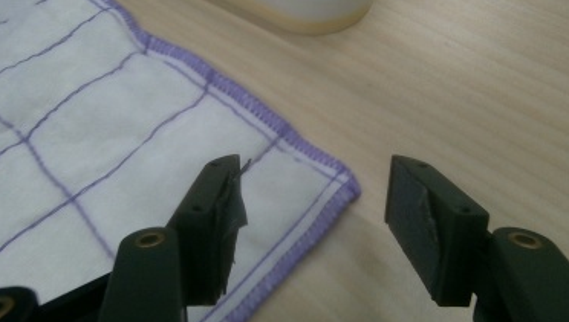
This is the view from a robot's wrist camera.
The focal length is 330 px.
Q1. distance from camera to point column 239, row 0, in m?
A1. about 0.182 m

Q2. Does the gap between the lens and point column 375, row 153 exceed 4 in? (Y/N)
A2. Y

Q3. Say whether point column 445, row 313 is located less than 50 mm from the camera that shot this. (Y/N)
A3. N

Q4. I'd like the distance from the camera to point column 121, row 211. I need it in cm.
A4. about 14.3 cm

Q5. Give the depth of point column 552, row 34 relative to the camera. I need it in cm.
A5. about 16.8 cm

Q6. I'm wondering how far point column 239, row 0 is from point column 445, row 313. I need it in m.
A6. about 0.178 m

